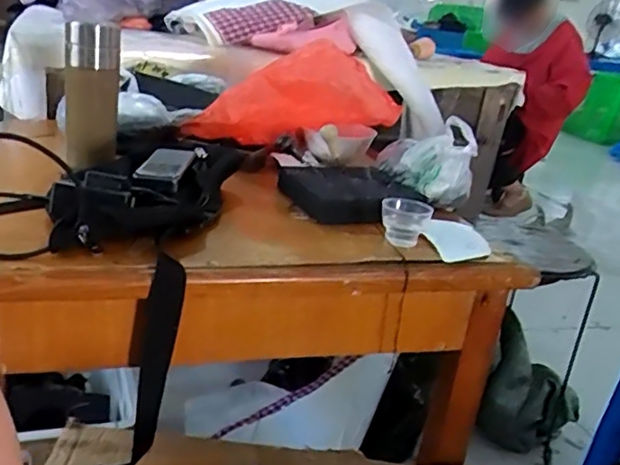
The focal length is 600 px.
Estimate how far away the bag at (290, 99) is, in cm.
95.3
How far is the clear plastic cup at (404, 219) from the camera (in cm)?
67.9
